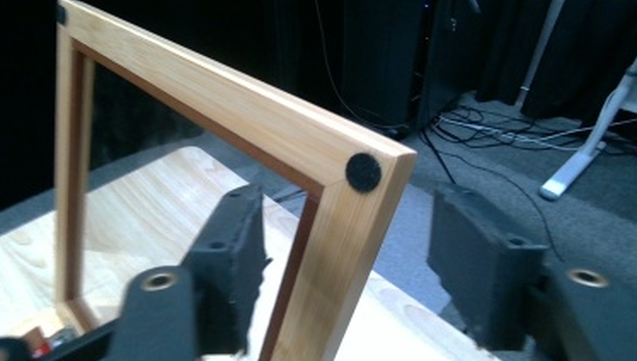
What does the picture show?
A wooden frame stands on a light wood-grain surface between dark gripper fingers, with cables on a grey carpet behind.
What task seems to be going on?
The gripper seems to be about to grasp the wooden frame.
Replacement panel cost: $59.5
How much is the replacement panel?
$59.5
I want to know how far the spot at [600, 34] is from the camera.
1.51 m
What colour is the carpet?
Bluish grey
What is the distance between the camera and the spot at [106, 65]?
0.19 m
